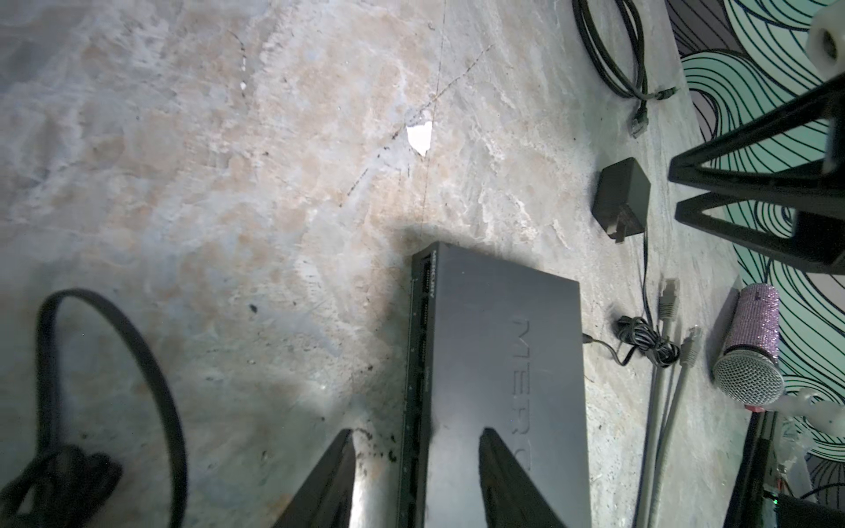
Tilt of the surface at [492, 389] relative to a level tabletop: 2 degrees
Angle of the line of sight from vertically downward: 35 degrees
